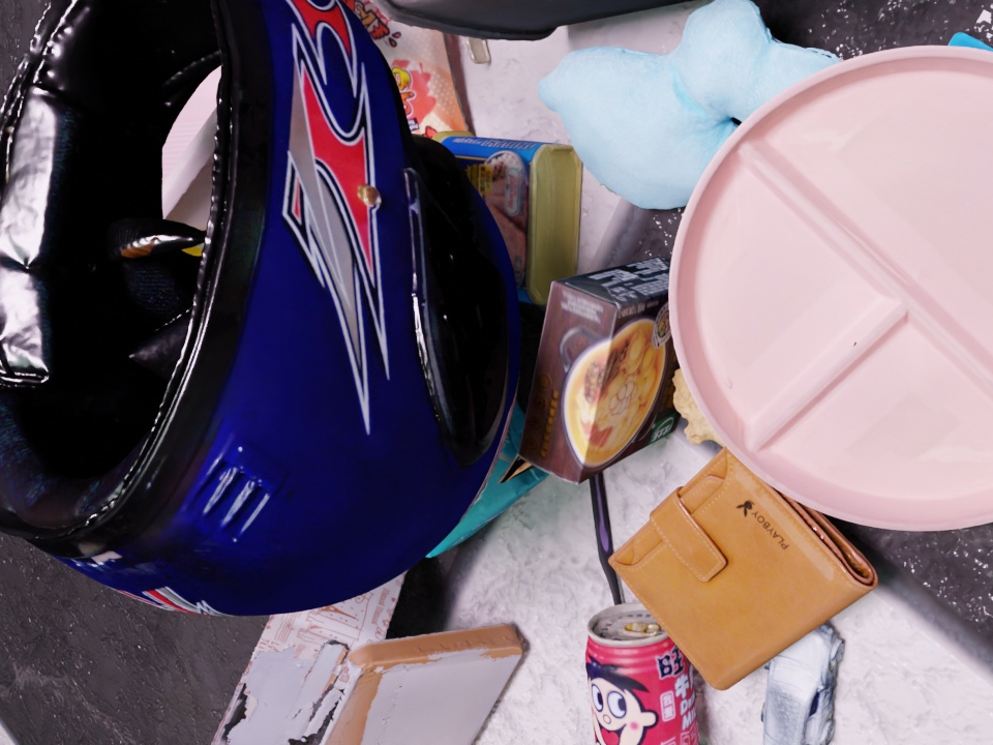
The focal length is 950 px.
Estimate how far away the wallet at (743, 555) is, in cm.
53.4
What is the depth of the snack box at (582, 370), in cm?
53.7
